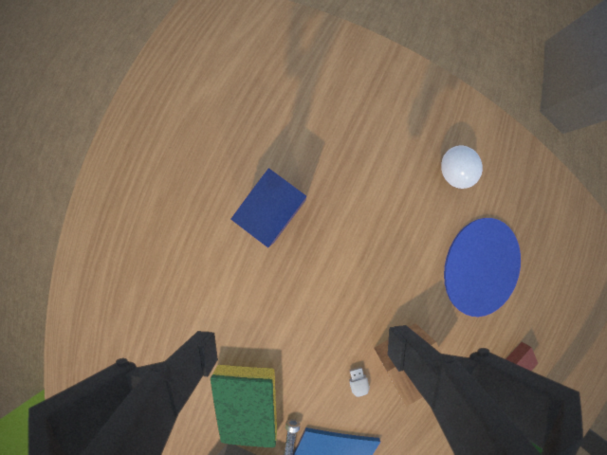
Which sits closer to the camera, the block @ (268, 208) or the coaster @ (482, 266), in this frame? the block
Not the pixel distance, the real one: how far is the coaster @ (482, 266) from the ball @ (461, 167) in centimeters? 10.9 cm
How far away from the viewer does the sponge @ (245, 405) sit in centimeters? 22.4 cm
